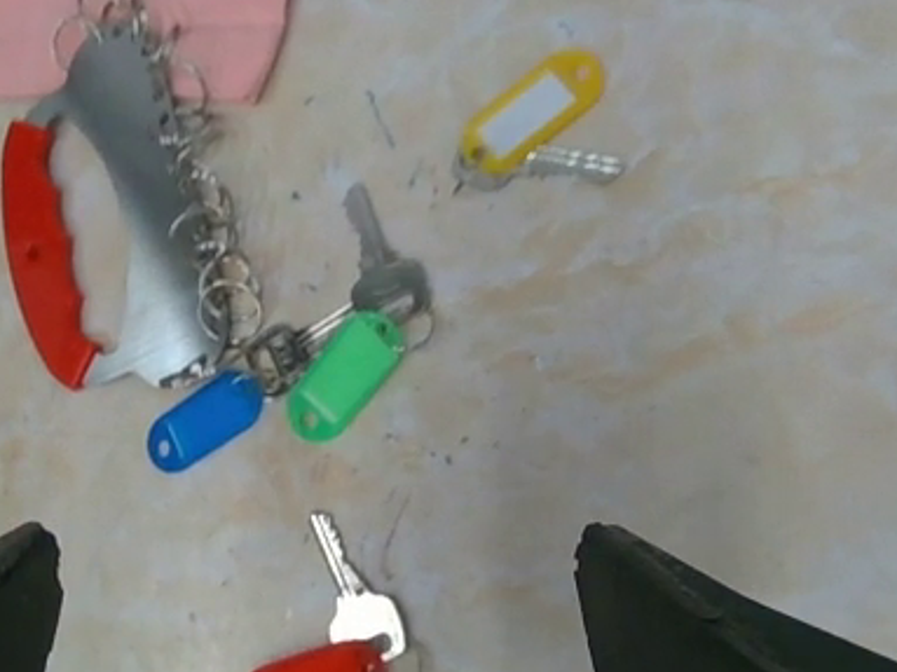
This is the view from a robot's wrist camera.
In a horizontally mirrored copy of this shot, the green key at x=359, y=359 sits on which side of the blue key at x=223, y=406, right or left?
left
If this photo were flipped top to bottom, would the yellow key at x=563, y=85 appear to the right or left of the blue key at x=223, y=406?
right
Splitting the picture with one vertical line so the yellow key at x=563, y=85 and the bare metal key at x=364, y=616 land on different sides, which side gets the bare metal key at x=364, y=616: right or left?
left
